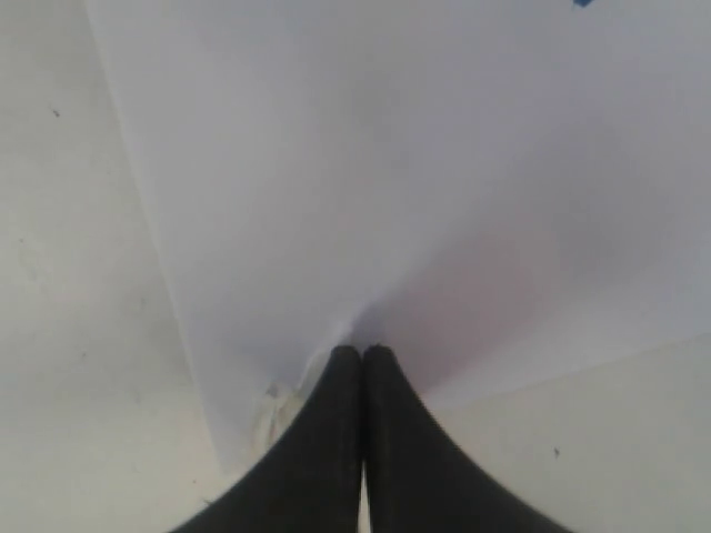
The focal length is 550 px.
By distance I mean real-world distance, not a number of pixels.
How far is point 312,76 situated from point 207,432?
8.0 cm

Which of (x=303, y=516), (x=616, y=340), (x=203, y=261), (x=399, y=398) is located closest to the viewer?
(x=303, y=516)

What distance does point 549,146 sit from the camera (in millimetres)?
126

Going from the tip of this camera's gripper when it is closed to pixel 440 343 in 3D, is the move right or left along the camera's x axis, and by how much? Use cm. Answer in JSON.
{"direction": "right", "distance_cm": 1.9}

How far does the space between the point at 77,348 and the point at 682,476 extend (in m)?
0.16

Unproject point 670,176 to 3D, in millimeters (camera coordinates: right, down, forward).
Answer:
(77, -16, 134)

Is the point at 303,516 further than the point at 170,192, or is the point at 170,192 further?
the point at 170,192

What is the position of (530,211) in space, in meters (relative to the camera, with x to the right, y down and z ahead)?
(0.041, -0.007, 0.128)

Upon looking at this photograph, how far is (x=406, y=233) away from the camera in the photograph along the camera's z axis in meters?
0.12

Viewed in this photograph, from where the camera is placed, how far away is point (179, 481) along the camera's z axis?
0.12 metres

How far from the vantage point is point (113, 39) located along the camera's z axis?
105 millimetres

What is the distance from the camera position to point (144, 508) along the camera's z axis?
121mm

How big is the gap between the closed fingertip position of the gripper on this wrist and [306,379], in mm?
13

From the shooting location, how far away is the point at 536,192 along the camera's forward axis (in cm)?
12.8

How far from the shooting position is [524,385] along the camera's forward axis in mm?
136

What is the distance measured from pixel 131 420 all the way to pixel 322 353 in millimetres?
43

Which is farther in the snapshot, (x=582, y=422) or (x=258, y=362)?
(x=582, y=422)

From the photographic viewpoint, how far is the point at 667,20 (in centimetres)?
12.6

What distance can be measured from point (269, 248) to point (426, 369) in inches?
1.86

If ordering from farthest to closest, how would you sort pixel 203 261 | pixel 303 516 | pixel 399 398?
pixel 203 261 > pixel 399 398 > pixel 303 516

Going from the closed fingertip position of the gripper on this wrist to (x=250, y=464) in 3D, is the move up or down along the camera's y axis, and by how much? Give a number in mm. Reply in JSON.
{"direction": "down", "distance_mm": 18}

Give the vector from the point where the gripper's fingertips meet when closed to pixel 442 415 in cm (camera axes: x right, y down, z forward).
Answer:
(2.0, 1.0, 1.3)

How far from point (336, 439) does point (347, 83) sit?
71 mm

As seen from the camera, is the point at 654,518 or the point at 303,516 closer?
the point at 303,516

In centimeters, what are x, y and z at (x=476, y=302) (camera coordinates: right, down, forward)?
(2.9, 1.4, 13.0)

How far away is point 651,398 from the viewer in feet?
0.47

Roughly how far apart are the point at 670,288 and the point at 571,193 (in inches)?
1.50
